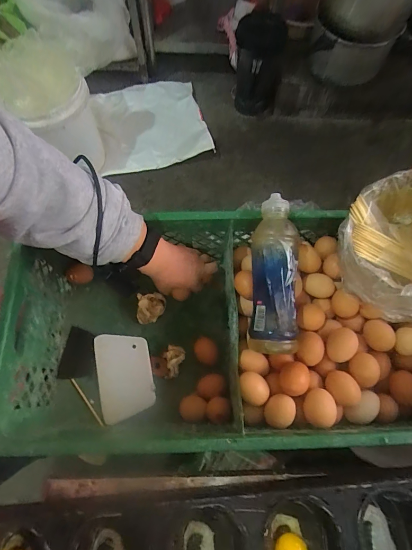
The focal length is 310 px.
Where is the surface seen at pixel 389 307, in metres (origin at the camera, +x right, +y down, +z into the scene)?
(0.246, 0.044, 0.421)

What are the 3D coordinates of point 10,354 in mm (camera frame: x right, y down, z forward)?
(-270, 110, 434)

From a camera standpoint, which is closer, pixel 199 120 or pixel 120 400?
pixel 120 400

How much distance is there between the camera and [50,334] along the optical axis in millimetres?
543

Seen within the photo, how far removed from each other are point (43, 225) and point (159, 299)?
0.28 m

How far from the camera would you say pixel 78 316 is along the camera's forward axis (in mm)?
600

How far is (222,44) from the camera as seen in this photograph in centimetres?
132.7

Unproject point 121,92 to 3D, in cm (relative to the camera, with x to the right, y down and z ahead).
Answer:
(-38.6, -83.1, 143.4)

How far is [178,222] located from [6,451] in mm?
371

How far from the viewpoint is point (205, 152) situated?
4.437 feet

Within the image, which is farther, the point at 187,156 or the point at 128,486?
the point at 187,156

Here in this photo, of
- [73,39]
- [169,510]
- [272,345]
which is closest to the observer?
[169,510]

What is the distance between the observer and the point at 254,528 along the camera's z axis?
31.1 cm

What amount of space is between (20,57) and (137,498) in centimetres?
118.9

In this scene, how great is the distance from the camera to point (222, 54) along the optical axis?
4.409 feet

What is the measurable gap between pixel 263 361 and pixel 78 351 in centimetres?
33.7

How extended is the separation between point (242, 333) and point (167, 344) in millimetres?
145

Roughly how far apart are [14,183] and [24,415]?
1.128ft

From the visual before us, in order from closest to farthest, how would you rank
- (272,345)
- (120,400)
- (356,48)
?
(272,345)
(120,400)
(356,48)

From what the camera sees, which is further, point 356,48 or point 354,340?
point 356,48

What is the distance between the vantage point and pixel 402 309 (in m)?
0.41

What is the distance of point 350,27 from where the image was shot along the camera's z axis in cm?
112.3

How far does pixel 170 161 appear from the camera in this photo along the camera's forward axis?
1.36 m
